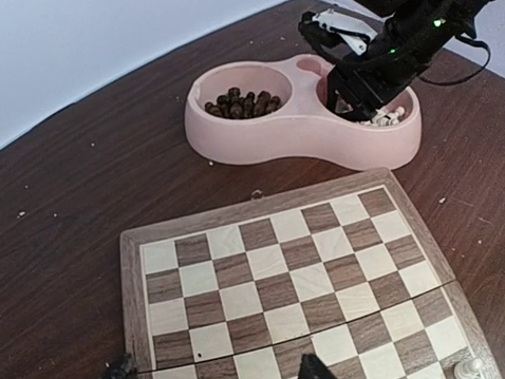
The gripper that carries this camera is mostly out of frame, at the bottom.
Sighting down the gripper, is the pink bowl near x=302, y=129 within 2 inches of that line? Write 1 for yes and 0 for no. 0
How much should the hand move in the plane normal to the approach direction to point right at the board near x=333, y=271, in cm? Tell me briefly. Move the gripper 9.8 centimeters right and 9.5 centimeters down.
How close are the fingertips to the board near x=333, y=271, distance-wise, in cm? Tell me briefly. The board near x=333, y=271 sits 21.6 centimeters from the gripper's fingertips.
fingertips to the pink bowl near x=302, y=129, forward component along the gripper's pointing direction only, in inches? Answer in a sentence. The fingertips would draw even with the pink bowl near x=302, y=129 after a forward move of 12.5 inches.
